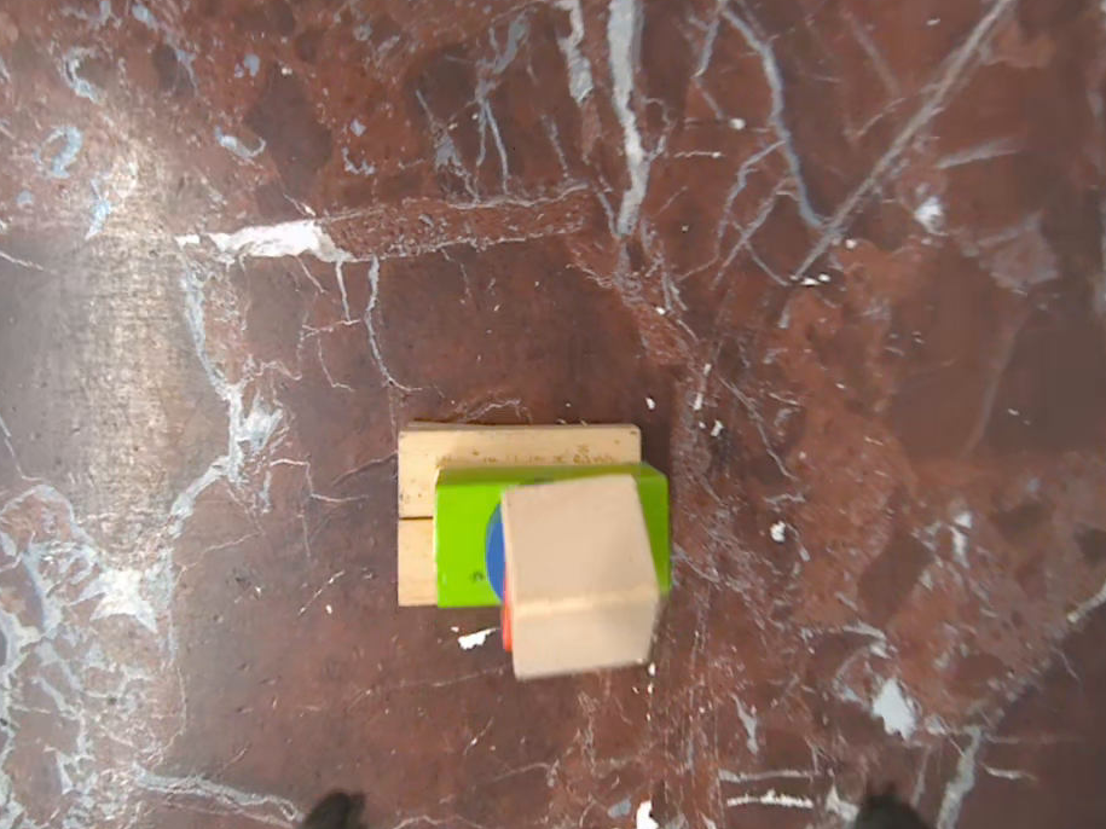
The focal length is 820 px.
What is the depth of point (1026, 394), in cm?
31.2
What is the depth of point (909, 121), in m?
0.303
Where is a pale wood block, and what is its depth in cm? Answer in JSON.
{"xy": [586, 592], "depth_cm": 16.2}
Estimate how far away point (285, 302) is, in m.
0.271
